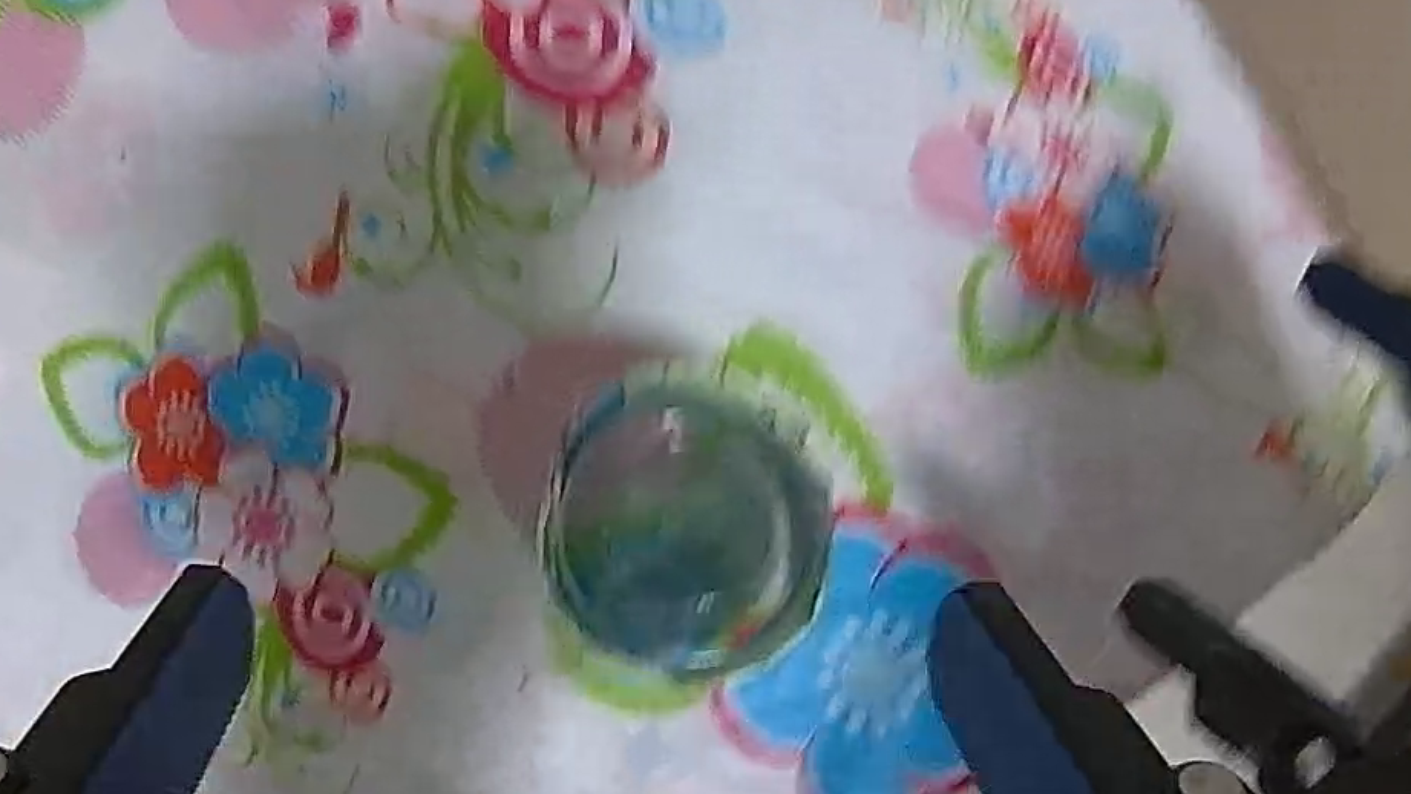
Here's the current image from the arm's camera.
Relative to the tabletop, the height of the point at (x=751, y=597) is 7.0 centimetres.
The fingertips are 12.2 centimetres off the tabletop.
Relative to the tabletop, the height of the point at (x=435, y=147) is 0.0 centimetres.
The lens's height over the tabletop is 25.7 centimetres.
